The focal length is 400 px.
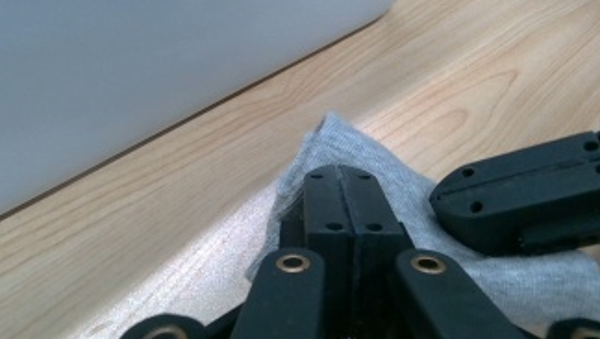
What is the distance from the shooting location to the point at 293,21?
160 millimetres

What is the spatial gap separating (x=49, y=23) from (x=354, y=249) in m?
0.086

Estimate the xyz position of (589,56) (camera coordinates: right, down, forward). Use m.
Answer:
(0.160, -0.062, 0.222)

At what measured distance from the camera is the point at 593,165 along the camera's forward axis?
88 mm

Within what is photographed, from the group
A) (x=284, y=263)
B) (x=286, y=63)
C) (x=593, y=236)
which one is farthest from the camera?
(x=286, y=63)

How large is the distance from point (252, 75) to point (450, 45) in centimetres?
11.2

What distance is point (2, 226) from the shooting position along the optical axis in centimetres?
12.0

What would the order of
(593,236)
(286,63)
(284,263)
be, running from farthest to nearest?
(286,63)
(593,236)
(284,263)

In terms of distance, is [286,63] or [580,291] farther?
[286,63]

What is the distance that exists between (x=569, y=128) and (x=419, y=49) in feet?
0.258

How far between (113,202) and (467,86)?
0.161m

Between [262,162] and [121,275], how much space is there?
0.060m

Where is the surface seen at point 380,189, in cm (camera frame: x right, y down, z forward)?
(1.8, 0.5, 8.9)

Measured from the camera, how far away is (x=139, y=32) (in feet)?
0.369

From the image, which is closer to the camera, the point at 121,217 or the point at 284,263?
the point at 284,263

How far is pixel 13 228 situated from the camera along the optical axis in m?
0.120

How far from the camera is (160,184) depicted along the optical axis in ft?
0.449

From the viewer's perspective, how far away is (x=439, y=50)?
208mm

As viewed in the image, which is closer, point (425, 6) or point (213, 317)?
point (213, 317)

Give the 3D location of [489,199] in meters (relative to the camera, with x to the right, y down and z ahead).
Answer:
(0.046, 0.007, 0.098)

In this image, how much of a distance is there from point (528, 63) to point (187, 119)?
175 millimetres

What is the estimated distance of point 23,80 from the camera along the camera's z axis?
9.8 centimetres

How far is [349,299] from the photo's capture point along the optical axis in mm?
75
